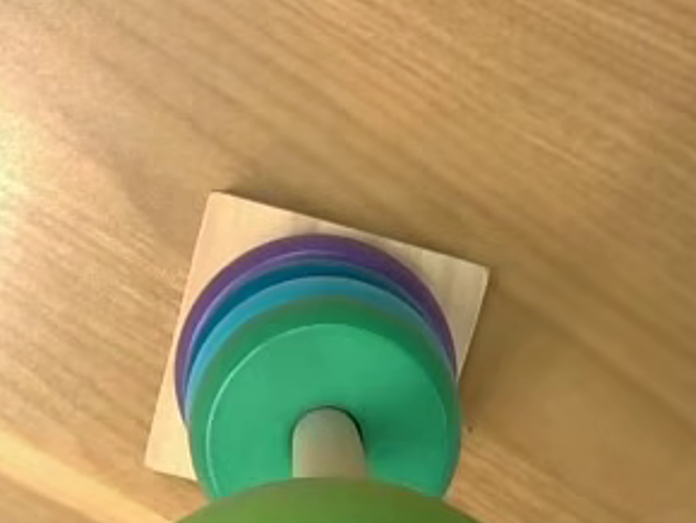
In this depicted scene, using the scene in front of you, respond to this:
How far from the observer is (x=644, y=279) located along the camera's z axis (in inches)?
11.57

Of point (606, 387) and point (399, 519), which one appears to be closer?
point (399, 519)

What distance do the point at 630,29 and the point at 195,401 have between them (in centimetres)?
17.6

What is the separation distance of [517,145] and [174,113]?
10.2 cm

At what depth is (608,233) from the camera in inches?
11.48

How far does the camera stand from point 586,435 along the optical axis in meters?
0.298

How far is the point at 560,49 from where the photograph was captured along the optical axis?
0.285m

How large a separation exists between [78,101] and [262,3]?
0.061 m

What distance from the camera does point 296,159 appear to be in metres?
0.284

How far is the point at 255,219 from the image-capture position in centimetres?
26.5

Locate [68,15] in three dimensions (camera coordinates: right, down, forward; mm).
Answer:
(-80, -70, 276)

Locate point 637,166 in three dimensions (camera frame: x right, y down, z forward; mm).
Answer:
(88, -28, 290)

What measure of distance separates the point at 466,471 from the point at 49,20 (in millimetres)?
185

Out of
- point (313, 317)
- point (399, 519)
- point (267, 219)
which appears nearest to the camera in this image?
point (399, 519)

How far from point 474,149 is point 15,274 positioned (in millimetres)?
143

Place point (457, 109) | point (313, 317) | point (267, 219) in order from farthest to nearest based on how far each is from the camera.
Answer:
1. point (457, 109)
2. point (267, 219)
3. point (313, 317)

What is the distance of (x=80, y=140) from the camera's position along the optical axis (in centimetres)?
27.9

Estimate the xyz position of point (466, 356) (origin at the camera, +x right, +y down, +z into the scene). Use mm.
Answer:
(37, 30, 292)

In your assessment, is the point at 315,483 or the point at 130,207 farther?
the point at 130,207

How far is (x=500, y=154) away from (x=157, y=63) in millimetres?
104

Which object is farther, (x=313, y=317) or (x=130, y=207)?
(x=130, y=207)

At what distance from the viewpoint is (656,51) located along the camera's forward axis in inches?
11.30

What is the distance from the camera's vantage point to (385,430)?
19.3 cm
